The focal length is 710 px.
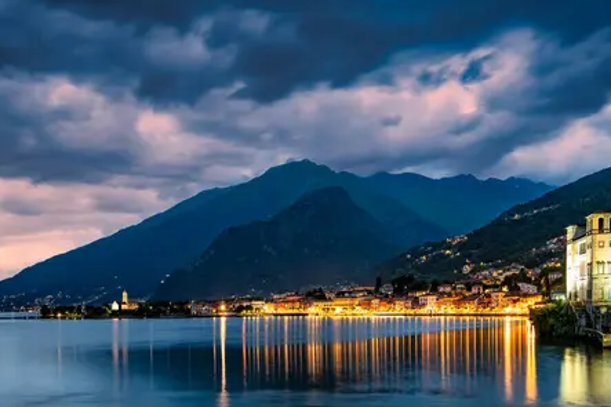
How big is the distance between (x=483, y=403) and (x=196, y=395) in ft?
87.3

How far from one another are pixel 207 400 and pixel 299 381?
1571cm

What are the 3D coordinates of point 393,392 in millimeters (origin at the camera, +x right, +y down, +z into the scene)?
(8192, 17631, 65948)

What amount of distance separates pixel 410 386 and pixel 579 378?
16.3 m

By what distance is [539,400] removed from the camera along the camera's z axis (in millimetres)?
58935

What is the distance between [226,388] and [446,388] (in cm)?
2191

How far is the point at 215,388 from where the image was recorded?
237ft

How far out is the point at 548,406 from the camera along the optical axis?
2197 inches

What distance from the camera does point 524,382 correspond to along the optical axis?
229 feet

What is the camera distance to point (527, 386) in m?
67.0

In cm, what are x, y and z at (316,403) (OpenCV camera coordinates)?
(93, 1717, 6034)

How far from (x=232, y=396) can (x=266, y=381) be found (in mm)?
11558

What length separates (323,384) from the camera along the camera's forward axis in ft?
241

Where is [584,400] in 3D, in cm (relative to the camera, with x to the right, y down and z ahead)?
(2212, 1573, 5709)

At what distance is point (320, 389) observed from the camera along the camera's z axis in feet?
227

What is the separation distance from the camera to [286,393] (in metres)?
67.2

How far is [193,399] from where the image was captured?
6451 cm
